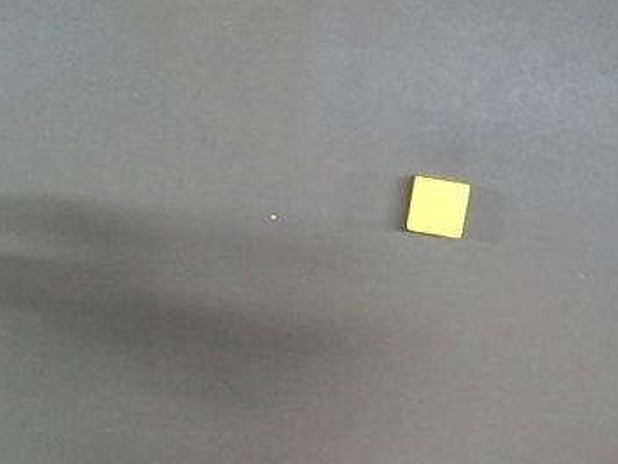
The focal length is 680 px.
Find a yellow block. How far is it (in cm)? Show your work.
Pixel: (439, 206)
Endpoints: (406, 202), (466, 211)
Apparent size = sqrt((466 - 406)^2 + (211 - 202)^2) = 61 px
True size ≈ 5.4 cm
Depth = focal length * true size / apparent size = 680 * 5.4 / 61 = 60.2 cm
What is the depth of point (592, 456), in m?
0.684
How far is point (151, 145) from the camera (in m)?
0.645
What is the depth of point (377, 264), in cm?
65.9
